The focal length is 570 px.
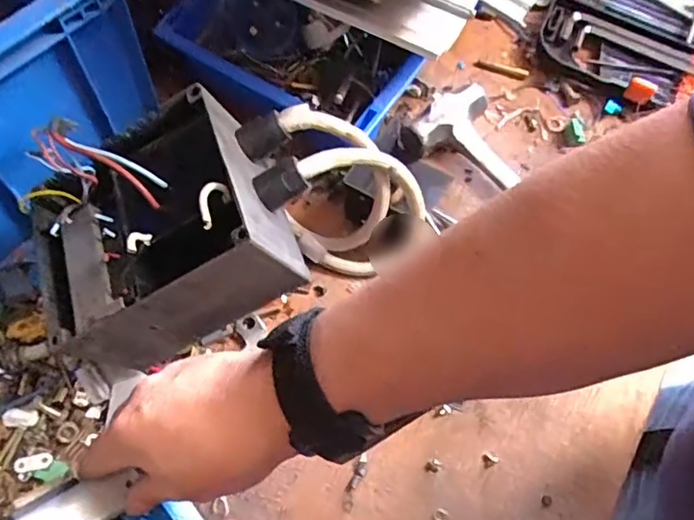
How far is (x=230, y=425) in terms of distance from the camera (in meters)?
0.26

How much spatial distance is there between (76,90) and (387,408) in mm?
340

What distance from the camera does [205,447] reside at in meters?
0.26

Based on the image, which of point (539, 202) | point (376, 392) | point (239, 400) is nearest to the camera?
point (539, 202)

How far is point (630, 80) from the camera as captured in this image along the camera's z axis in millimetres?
581

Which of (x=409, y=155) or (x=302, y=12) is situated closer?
(x=302, y=12)

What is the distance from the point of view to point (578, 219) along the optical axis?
0.641ft

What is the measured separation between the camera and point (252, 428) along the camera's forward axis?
264 millimetres

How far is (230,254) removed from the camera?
0.33 m

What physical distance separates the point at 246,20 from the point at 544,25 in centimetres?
31.8

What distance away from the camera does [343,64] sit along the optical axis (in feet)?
1.62

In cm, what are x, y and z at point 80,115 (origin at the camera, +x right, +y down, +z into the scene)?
(-20.4, -11.1, 43.5)

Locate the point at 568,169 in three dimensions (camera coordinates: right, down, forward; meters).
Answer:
(0.078, -0.032, 0.201)

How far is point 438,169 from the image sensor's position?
53.7 cm

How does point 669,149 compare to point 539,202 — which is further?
point 539,202

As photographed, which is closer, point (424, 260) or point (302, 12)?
point (424, 260)

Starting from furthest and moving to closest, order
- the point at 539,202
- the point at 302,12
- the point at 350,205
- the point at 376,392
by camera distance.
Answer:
the point at 350,205 > the point at 302,12 > the point at 376,392 > the point at 539,202

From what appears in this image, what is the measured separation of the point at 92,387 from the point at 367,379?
0.28m

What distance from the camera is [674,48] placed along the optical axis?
0.60 m

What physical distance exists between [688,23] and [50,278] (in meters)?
0.66

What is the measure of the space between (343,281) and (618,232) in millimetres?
322

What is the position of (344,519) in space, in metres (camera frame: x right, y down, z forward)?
(-0.002, 0.193, 0.423)

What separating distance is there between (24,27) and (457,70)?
1.323 feet
